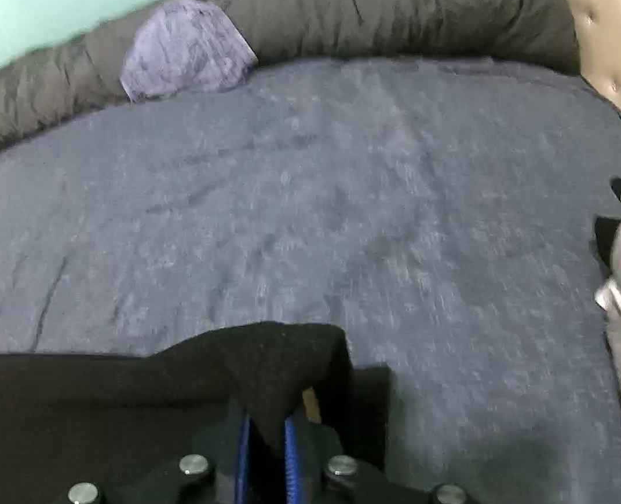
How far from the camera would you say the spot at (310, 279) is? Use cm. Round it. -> 31 cm
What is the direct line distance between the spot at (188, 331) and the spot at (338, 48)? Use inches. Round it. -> 21 in
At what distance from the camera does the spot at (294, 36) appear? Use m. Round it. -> 0.55 m
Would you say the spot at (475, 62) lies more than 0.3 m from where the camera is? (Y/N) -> Y
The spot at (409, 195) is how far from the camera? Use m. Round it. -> 0.36 m
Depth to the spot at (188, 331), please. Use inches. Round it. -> 11 in
